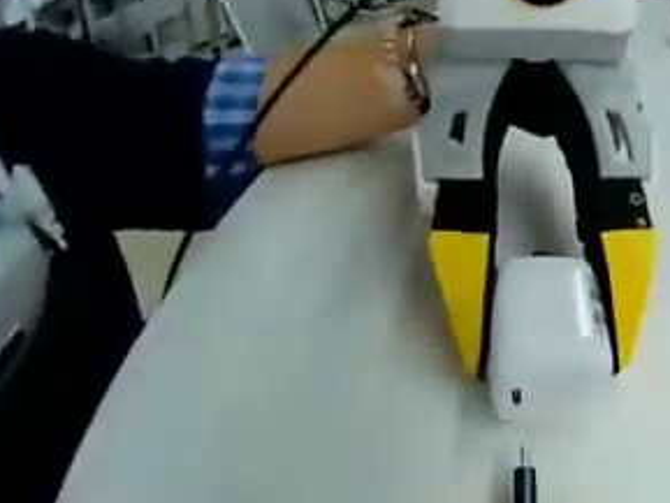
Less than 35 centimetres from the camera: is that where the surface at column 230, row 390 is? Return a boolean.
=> true
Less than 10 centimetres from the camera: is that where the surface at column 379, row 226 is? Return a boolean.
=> false
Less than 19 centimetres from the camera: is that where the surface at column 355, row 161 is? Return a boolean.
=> false
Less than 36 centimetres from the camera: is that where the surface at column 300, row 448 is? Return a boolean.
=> true
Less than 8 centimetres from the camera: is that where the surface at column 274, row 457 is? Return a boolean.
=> false
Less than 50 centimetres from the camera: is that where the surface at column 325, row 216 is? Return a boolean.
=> true
